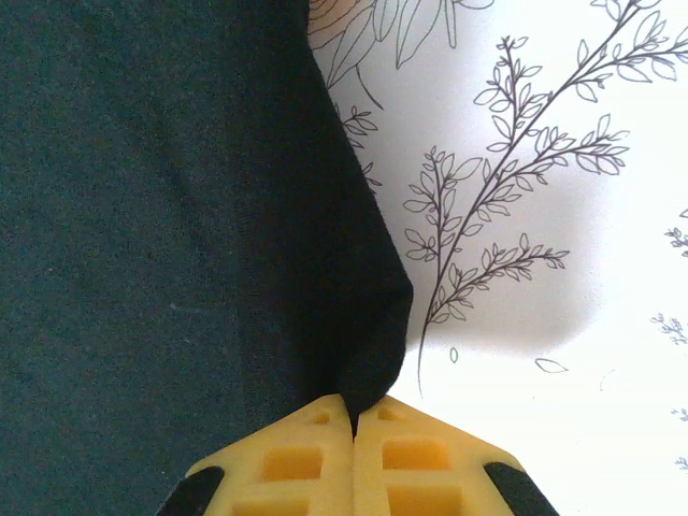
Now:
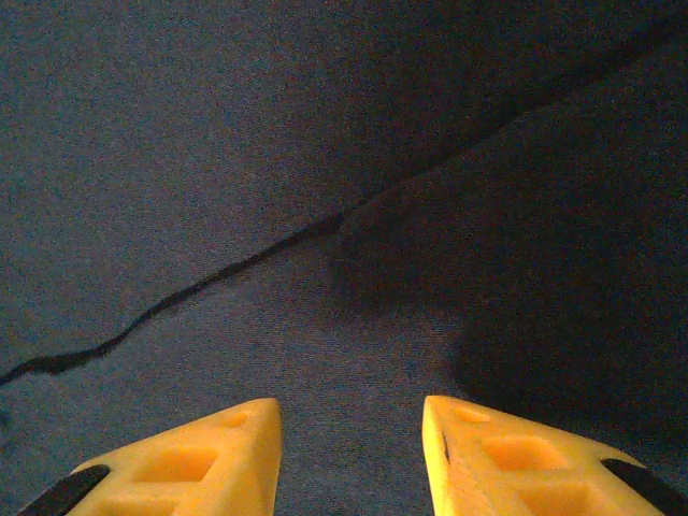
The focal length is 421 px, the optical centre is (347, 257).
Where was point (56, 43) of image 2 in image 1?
out of view
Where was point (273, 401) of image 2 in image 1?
on the gripper
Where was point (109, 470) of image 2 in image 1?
on the gripper
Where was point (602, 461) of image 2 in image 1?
on the gripper
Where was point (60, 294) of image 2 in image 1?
out of view
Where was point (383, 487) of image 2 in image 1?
out of view
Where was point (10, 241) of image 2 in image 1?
out of view
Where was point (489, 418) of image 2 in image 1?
on the gripper
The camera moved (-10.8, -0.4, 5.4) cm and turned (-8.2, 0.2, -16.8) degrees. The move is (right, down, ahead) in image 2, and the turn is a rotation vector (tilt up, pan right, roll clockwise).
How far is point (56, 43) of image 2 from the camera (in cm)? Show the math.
Match in image 1: out of view, so can't triangulate
Estimated depth ≈ 14.3 cm
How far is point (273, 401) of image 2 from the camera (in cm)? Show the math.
Match in image 1: it moves with the camera, so can't triangulate
Estimated depth ≈ 8.7 cm
